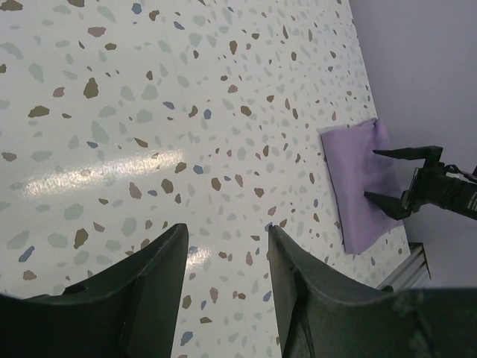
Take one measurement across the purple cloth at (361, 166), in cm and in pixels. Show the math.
Physical size: about 24.1 cm
Edge pixels: (353, 127), (377, 238)
Size in pixels = sqrt((377 - 353)^2 + (238 - 127)^2) = 114 px
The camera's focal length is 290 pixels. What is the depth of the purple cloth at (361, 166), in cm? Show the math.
Depth = focal length * physical size / size in pixels = 290 * 24.1 / 114 = 61.3 cm
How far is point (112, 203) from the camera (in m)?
0.320
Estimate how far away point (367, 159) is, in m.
0.614
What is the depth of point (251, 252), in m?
0.426
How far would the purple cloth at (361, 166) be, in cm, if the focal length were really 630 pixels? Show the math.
Depth = focal length * physical size / size in pixels = 630 * 24.1 / 114 = 133.2 cm
